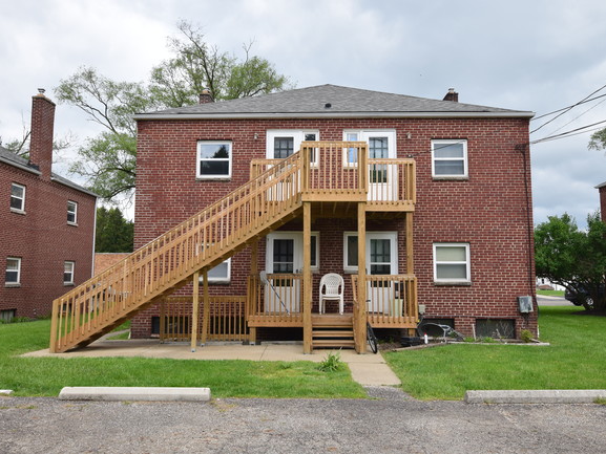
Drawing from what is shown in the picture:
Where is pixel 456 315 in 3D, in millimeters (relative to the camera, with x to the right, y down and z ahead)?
(4231, 2431, 12856)

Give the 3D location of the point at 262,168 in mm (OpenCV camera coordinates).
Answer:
(-1066, -1534, 12199)

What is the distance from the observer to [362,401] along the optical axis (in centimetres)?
622

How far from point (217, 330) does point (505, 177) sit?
9194mm

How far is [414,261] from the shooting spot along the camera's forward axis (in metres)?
13.0

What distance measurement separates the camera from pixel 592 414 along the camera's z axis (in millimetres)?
5594

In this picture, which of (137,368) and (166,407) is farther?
(137,368)

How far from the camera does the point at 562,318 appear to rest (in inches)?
802

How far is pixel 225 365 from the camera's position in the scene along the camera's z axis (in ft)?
27.7

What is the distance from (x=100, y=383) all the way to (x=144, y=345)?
466 cm

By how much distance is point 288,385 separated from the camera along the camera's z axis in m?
6.88

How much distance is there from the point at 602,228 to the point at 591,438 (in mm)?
21069

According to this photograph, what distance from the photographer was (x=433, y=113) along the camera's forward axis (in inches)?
523

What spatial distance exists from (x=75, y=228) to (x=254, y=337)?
1561cm

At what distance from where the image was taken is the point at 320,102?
47.7 feet

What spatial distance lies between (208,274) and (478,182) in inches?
319

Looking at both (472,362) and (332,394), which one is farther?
(472,362)

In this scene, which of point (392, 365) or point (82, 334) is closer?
point (392, 365)

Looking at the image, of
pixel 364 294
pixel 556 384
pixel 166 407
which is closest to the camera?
pixel 166 407

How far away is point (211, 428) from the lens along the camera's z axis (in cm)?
505

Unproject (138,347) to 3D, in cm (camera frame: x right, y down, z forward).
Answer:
(-388, 284, 1106)

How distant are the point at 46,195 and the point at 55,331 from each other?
12713 mm

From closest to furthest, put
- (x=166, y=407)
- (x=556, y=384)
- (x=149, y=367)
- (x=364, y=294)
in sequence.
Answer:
(x=166, y=407)
(x=556, y=384)
(x=149, y=367)
(x=364, y=294)
